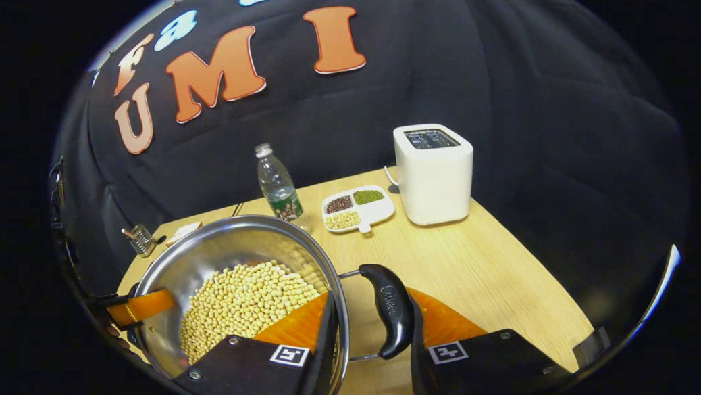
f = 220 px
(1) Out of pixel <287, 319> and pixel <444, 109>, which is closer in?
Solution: pixel <287, 319>
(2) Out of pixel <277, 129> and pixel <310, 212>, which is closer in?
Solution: pixel <310, 212>
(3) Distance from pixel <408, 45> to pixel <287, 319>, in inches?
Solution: roughly 31.1 inches
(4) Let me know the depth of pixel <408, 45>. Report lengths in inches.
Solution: roughly 20.3 inches
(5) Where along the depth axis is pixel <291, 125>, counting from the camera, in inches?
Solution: roughly 24.2 inches
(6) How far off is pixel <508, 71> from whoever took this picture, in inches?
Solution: roughly 17.7 inches
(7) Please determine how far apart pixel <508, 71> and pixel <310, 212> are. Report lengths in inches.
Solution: roughly 32.0 inches
